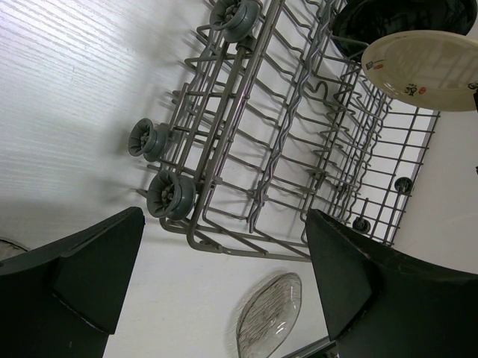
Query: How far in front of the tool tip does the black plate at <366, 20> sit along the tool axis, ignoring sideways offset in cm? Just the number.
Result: 28.0
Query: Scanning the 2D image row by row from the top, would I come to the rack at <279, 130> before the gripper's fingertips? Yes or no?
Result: yes
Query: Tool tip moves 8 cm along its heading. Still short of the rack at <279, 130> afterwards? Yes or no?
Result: yes
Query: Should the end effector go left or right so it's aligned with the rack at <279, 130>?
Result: right
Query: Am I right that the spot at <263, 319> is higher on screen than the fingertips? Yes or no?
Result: no
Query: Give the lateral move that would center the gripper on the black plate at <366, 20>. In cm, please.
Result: right: 15.9
